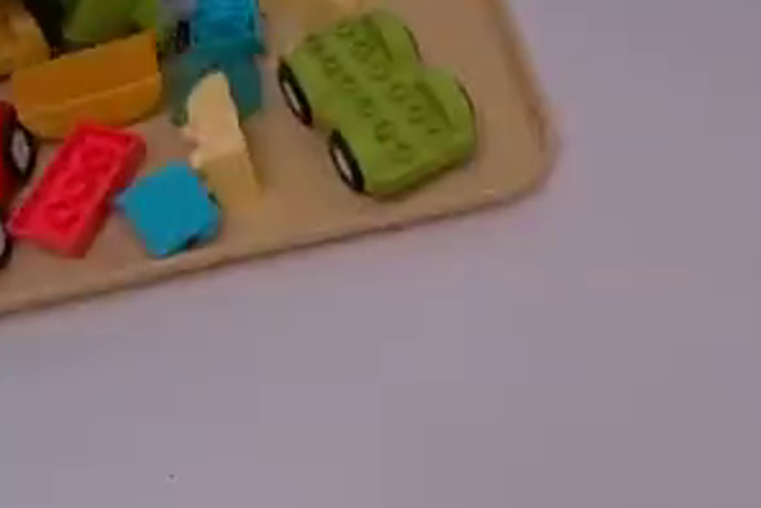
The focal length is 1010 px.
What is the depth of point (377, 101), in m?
0.440
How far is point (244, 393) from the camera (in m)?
0.398
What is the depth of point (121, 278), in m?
0.416
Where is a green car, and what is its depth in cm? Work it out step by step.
Position in the image: (398, 116)
Opposite edges: (329, 141), (428, 68)
Apparent size = sqrt((428 - 329)^2 + (141 - 68)^2) = 123 px
Real size ≈ 5.6 cm
Depth = focal length * real size / apparent size = 1010 * 5.6 / 123 = 46.0 cm
